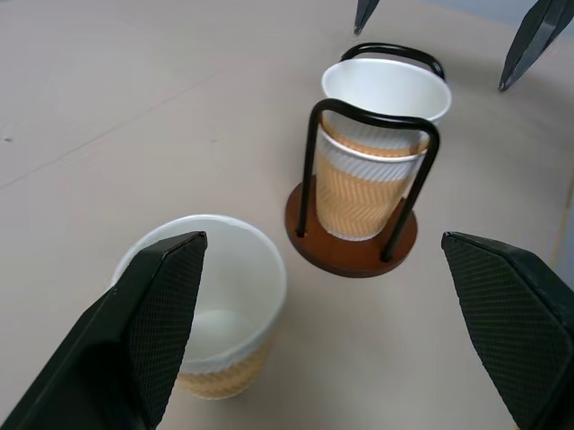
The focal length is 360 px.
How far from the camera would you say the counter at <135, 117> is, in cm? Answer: 36.1 centimeters.
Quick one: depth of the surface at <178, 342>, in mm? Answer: Maybe 81 millimeters.
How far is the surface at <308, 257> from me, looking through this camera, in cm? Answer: Roughly 25.6 centimeters from the viewpoint.
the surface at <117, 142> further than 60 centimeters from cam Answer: No.
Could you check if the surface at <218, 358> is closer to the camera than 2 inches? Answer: No.
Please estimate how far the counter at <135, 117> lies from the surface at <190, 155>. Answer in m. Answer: Looks like 0.087 meters.
